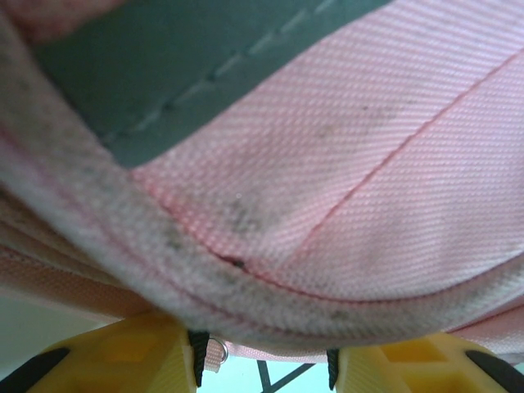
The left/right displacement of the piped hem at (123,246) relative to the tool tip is 0.023 m left.
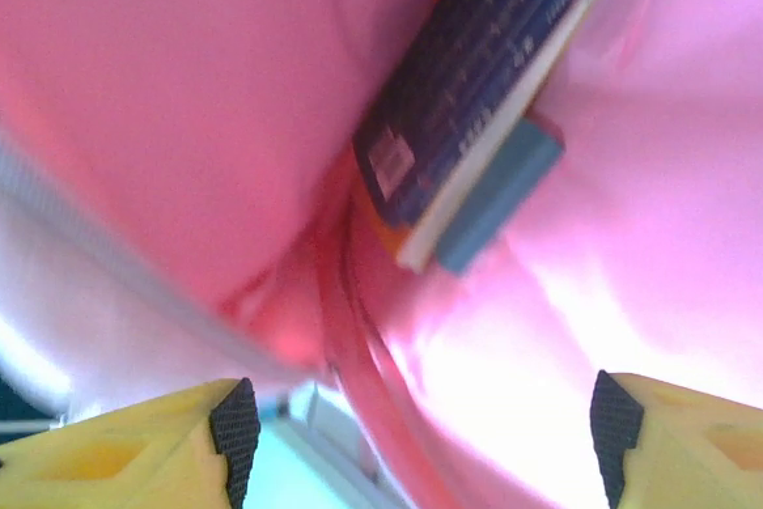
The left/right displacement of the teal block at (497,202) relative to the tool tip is 0.041 m right.
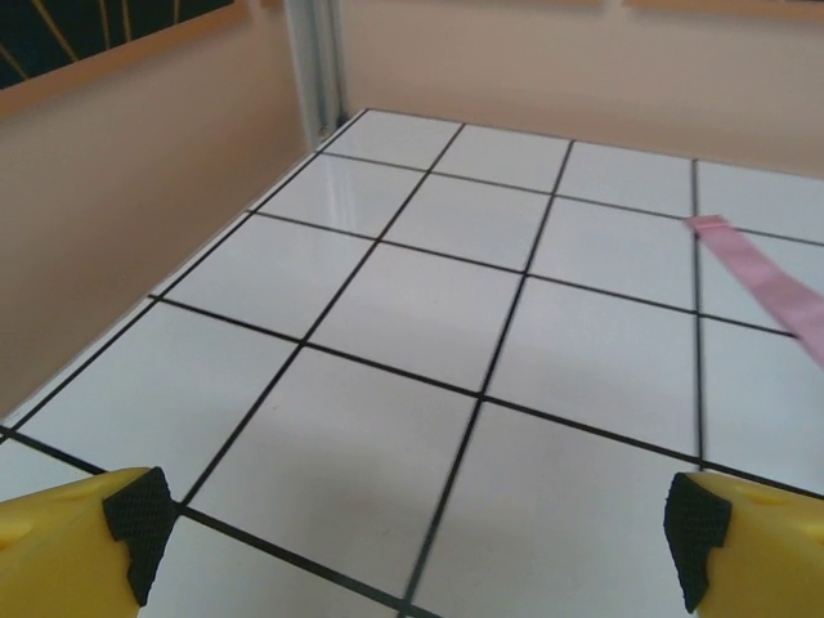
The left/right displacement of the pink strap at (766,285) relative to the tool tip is 0.213 m right.
